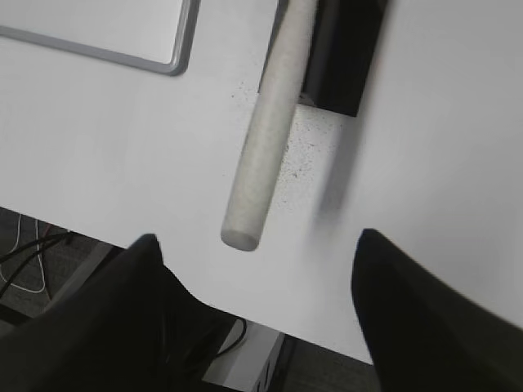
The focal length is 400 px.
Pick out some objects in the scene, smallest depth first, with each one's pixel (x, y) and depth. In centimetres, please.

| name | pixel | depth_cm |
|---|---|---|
| white cylindrical rod | [257, 171] | 17.3 |
| gray framed whiteboard | [155, 36] | 32.4 |

